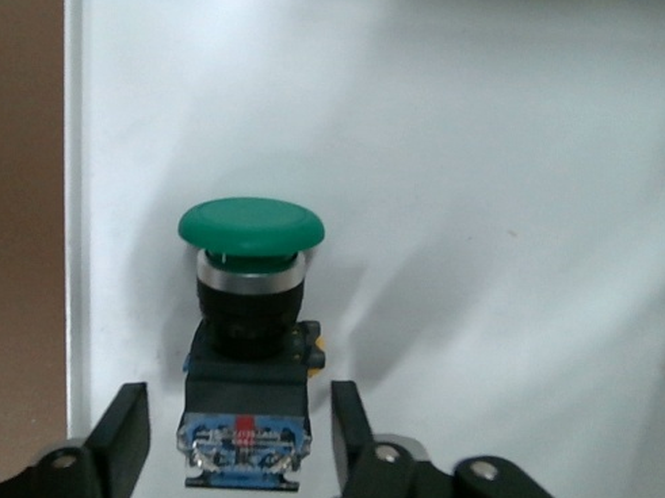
<question>Looking at the wrist feed, should the fingers be moved up or down to point at the green cap at pixel (237, 226)?</question>
<answer>Up</answer>
<question>Depth reading at the green cap at pixel (237, 226)? Report lengths in cm.</question>
<answer>15.0 cm</answer>
